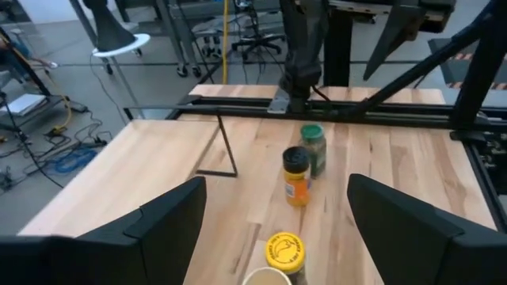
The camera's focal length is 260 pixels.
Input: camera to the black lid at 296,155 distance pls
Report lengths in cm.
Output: The camera is 42.4 cm from the black lid at 296,155.
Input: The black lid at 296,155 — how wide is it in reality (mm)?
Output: Something like 42 mm.
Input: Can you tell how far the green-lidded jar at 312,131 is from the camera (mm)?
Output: Roughly 474 mm.
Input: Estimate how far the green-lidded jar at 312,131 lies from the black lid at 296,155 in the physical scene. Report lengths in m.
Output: They're about 0.076 m apart.
